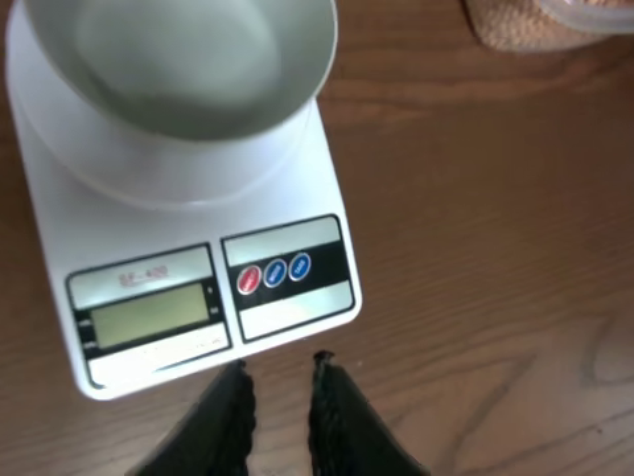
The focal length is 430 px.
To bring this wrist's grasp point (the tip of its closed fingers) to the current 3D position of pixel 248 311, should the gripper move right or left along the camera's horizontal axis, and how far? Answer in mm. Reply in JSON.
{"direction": "left", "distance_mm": 28}

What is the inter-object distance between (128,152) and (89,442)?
0.458ft

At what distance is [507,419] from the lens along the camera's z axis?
29.5cm

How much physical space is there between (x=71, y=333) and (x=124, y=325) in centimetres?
2.3

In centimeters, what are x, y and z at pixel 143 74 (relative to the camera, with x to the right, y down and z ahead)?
(-8.1, -7.6, 19.4)

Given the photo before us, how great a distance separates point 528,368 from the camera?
30.8 centimetres

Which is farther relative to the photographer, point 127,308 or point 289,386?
point 289,386

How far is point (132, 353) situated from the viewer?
0.644 ft

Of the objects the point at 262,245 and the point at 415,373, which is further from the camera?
the point at 415,373

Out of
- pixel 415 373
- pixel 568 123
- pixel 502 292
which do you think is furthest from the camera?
pixel 568 123

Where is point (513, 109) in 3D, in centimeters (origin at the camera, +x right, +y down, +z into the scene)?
(14.9, -9.8, 33.7)

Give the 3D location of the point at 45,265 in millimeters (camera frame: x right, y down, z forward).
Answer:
(-134, 13, 201)

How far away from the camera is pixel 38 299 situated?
19.8cm

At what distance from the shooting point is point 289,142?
222mm

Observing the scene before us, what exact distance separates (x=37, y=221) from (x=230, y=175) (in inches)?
3.51

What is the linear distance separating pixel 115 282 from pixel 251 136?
0.096m

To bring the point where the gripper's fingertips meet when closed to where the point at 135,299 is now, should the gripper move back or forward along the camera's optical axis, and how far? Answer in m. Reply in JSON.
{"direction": "forward", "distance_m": 0.102}

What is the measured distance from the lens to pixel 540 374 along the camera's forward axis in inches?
12.27

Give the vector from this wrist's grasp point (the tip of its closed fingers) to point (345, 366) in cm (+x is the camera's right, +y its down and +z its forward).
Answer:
(2.4, 4.2, 16.0)

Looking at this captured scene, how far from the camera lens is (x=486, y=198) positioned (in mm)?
315

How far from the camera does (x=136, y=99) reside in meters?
0.191

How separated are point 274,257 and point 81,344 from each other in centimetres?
10.1

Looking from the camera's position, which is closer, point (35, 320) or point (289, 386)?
point (35, 320)

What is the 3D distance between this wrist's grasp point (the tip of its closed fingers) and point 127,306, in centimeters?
13.0

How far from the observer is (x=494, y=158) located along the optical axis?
0.323 meters

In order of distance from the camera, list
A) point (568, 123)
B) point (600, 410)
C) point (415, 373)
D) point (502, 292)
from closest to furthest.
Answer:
point (415, 373), point (502, 292), point (600, 410), point (568, 123)

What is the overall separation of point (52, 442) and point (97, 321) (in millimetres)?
62
